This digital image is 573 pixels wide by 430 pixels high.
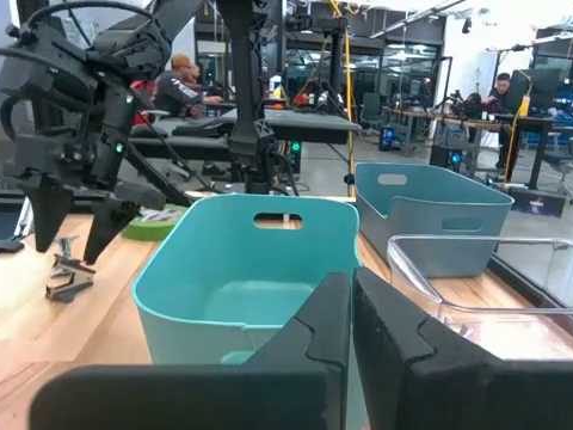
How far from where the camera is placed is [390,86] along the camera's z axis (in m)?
5.133

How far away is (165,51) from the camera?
49.1 cm

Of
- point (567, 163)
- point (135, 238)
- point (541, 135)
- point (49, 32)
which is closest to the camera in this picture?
point (49, 32)

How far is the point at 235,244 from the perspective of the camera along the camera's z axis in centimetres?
47.3

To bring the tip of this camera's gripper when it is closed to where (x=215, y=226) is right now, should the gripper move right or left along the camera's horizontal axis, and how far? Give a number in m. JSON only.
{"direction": "left", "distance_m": 0.098}

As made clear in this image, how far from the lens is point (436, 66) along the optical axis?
498.1 cm

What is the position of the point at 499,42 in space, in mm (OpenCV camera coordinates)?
(2759, -2232, 4785)

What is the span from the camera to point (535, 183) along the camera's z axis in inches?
157.41

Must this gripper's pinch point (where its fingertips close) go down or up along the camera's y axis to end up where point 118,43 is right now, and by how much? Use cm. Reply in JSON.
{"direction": "up", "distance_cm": 21.8}

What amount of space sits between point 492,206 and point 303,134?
753 mm

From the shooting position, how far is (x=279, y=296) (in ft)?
1.553

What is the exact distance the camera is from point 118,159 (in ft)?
1.541

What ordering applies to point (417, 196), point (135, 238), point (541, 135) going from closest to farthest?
1. point (135, 238)
2. point (417, 196)
3. point (541, 135)

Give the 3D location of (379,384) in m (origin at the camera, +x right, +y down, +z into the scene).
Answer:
(0.019, 0.034, 0.075)

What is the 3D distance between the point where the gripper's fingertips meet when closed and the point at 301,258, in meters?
0.383

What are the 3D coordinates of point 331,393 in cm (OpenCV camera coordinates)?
(0.4, 1.6, 3.4)

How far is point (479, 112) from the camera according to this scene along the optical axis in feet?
13.714

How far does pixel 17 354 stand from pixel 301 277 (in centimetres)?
30.0

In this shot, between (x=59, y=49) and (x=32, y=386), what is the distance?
0.324m

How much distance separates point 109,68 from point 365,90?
5109 millimetres

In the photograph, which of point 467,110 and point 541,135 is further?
point 467,110

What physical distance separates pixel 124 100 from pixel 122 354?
284 millimetres

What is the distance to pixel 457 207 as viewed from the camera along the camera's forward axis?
1.640 feet

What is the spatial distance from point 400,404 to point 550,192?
475.5 cm

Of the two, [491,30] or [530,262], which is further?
[491,30]

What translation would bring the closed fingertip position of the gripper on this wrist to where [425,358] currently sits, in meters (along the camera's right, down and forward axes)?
(0.003, 0.003, -0.050)

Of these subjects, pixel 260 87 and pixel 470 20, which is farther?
pixel 470 20
